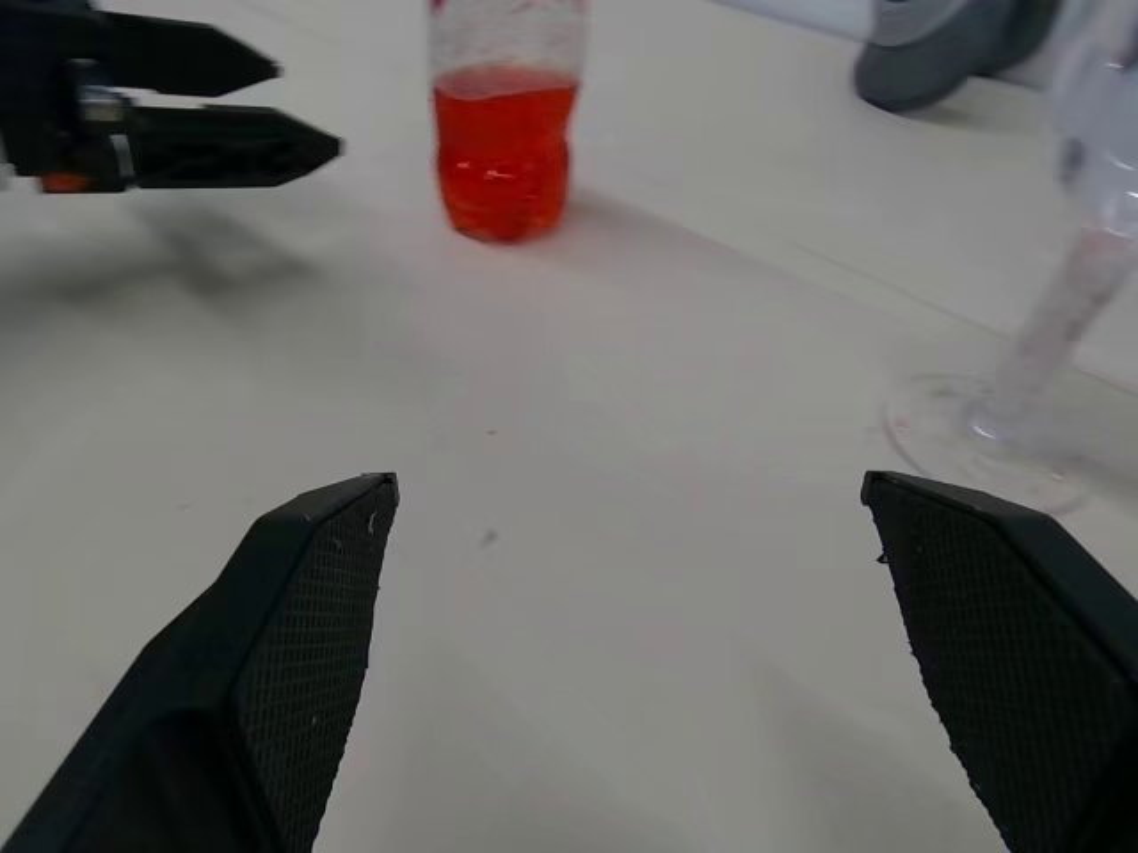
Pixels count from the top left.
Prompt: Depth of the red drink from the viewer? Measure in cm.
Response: Measured from the camera, the red drink is 28.8 cm away.

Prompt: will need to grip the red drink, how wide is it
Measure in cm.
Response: To grasp the red drink, the gripper must open about 5.8 cm.

